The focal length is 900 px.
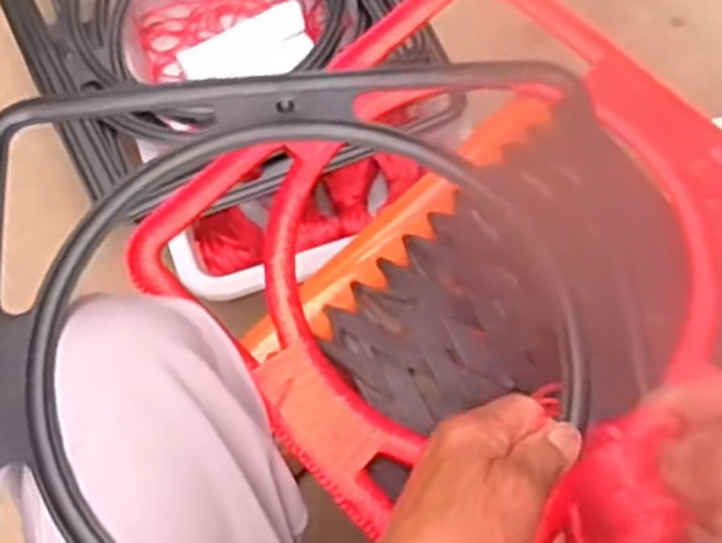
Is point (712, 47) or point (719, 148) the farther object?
point (712, 47)

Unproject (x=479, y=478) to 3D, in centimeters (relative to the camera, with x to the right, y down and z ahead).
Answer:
(4.7, 8.2, 35.3)

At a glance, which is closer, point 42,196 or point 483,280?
point 483,280

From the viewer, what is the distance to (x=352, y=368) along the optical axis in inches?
20.94

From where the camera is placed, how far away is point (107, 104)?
0.481 m

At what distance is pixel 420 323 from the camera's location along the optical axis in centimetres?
54.6

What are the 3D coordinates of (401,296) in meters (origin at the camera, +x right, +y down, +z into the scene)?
(0.024, 0.016, 0.549)

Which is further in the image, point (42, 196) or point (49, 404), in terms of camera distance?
point (42, 196)

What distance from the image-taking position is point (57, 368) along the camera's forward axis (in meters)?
0.417

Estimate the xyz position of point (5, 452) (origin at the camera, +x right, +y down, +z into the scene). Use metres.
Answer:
(-0.166, 0.084, 0.406)

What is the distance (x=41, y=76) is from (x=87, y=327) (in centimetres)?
50.2

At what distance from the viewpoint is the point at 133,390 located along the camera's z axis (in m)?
0.418

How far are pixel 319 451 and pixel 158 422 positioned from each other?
111mm

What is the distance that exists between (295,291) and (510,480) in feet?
0.719

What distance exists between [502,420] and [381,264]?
18.6cm

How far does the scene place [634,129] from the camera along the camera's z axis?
1.962 ft

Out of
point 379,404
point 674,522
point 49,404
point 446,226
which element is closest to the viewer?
point 674,522

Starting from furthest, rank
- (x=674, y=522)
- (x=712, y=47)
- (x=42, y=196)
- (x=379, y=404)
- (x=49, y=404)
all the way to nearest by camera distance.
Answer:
1. (x=712, y=47)
2. (x=42, y=196)
3. (x=379, y=404)
4. (x=49, y=404)
5. (x=674, y=522)

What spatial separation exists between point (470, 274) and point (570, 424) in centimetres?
17.6

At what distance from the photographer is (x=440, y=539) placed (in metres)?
0.334

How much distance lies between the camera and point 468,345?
54.1 cm

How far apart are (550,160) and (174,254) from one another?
358mm

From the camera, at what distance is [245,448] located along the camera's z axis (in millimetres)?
444
